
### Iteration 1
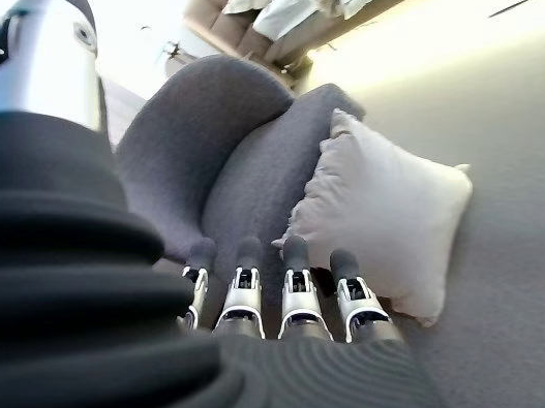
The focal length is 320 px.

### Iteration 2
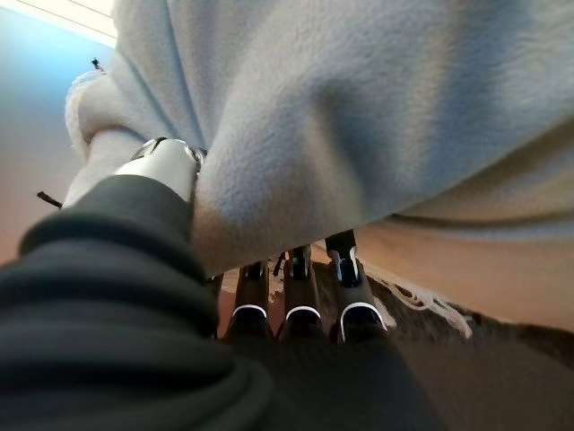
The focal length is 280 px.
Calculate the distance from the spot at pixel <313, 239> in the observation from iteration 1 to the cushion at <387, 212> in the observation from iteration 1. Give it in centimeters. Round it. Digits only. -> 17
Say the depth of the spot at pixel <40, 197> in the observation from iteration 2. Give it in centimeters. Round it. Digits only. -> 55
